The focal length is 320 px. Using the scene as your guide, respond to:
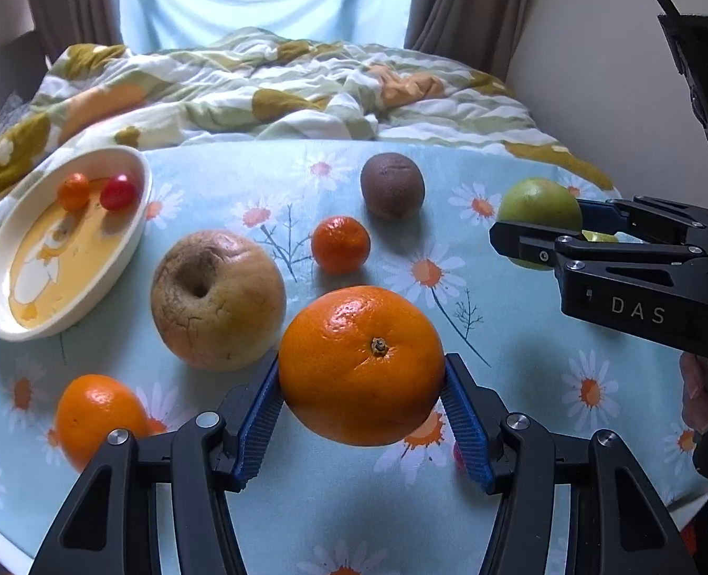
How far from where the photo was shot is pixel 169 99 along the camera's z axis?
2.096ft

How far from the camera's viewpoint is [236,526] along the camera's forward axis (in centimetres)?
12.7

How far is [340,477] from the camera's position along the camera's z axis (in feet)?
0.490

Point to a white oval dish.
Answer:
(3,321)

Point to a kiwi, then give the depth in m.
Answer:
(393, 185), 0.222 m

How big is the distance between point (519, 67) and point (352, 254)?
1.309m

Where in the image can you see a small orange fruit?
(73, 192)

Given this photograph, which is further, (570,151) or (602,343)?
(570,151)

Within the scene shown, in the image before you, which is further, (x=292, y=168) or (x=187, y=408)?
(x=292, y=168)

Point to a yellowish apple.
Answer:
(217,298)

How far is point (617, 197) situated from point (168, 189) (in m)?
0.693

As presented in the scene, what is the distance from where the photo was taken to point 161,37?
94.3 cm

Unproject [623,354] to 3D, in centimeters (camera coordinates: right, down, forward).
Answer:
(22.6, 6.0, 19.8)

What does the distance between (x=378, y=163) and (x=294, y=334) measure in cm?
17.4

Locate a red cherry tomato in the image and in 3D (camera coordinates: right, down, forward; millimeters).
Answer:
(118,192), at (-193, -75, 205)

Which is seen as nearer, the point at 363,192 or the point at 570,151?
the point at 363,192

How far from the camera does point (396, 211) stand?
225mm

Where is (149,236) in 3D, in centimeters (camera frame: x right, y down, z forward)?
(-16.3, -3.9, 21.8)

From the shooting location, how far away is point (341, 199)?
0.254 m

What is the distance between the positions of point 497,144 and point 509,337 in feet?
1.739

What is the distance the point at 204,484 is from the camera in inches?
2.12

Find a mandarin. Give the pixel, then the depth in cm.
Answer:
[340, 246], 19.4 cm

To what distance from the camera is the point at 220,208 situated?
23.9cm
